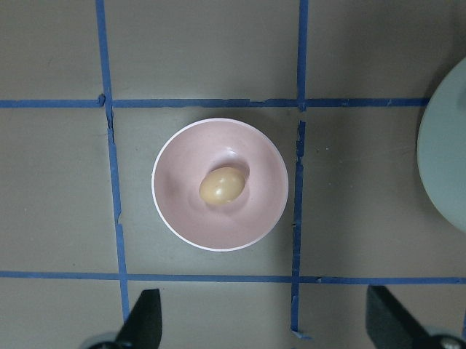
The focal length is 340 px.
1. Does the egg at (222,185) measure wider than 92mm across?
no
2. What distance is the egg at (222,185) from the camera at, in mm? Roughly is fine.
about 399mm
